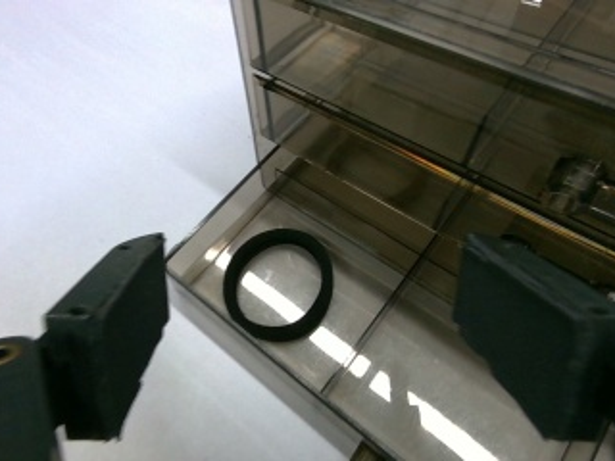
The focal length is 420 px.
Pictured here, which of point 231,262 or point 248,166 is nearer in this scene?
point 231,262

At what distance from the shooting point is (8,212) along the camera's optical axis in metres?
0.20

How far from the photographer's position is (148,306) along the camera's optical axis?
0.08 m

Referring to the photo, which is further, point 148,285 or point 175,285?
point 175,285

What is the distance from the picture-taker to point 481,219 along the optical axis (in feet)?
0.42

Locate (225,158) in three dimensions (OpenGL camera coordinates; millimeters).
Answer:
(-43, 38, -219)

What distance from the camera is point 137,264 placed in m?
0.08

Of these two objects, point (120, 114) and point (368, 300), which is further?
point (120, 114)

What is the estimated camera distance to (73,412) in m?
0.07

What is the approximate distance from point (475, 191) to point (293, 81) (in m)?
0.07

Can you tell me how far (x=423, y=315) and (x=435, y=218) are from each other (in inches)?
1.86

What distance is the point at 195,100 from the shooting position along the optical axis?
0.24 meters

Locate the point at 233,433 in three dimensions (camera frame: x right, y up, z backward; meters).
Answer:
(-0.027, -0.073, -0.149)

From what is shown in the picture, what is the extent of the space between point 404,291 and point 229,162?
11.0 centimetres

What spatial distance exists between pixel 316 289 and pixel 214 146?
100mm

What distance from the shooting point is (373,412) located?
151 mm

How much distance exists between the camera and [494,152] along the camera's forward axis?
0.11 meters
